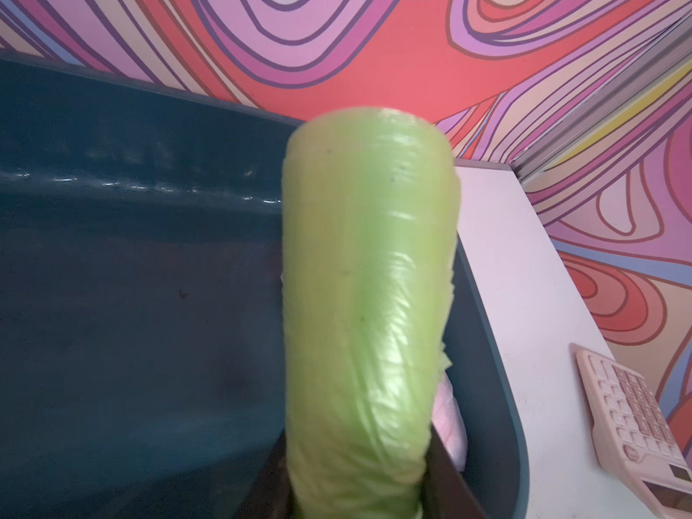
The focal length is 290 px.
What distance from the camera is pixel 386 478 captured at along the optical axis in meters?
0.06

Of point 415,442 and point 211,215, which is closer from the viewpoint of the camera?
point 415,442

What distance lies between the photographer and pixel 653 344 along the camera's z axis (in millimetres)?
389

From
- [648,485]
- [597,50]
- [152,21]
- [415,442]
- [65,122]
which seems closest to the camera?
[415,442]

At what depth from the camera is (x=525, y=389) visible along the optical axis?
0.29 meters

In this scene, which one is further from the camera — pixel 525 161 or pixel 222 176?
pixel 525 161

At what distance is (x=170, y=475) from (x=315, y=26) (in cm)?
30.4

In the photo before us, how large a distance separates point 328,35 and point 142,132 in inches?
6.53

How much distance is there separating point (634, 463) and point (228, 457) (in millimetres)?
360

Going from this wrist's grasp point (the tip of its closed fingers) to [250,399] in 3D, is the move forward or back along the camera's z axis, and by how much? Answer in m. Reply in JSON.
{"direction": "forward", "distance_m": 0.087}

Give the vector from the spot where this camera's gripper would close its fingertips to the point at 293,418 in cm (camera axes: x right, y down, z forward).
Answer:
(-1.3, -1.6, -3.0)

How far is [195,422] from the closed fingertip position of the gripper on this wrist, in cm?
11.9

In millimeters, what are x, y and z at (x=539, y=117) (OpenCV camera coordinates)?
(280, -192, 413)

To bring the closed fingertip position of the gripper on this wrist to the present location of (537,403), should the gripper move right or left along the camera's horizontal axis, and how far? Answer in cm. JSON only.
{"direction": "right", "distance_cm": 18.9}

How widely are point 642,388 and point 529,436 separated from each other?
198 mm

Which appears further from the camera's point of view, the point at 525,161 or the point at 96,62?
the point at 525,161

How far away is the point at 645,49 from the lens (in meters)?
0.35

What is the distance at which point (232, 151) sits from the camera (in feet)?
0.66

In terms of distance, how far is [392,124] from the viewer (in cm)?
6.3

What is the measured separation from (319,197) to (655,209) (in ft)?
1.70

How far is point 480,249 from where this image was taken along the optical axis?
1.151ft

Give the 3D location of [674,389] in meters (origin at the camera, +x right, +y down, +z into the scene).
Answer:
(0.429, 0.160, 0.376)

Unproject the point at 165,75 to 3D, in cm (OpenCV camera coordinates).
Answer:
(-14.6, -13.9, 23.5)

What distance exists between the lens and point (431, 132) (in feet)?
0.22

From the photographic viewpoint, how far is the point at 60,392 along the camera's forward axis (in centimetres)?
15.1

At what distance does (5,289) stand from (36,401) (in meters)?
0.06

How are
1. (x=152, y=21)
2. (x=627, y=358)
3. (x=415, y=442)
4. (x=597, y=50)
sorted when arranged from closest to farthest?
(x=415, y=442), (x=152, y=21), (x=597, y=50), (x=627, y=358)
